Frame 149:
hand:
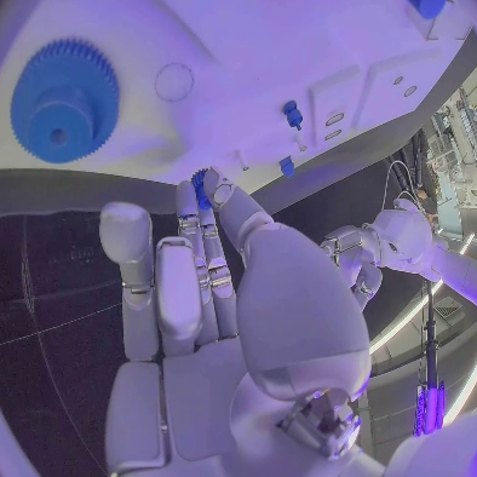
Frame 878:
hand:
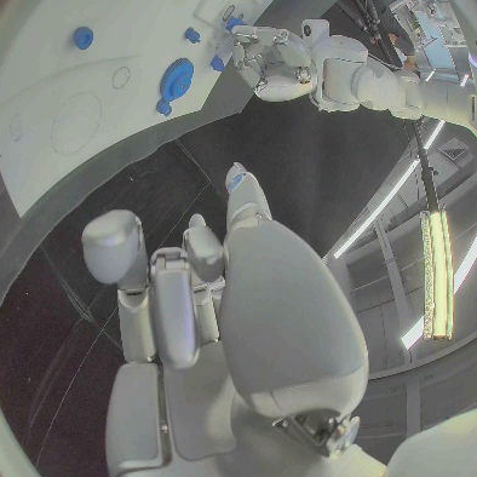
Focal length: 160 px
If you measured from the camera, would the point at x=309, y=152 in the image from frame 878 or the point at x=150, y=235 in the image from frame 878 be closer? point at x=150, y=235 in the image from frame 878
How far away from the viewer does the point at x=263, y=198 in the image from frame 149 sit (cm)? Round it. 42
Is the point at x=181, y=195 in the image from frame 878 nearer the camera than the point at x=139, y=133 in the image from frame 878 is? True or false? False.
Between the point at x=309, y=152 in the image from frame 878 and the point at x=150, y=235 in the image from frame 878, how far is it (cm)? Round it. 107
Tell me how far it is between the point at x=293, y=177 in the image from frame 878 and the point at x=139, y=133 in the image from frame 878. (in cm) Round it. 106
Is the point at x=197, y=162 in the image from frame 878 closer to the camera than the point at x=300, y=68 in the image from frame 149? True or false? False.
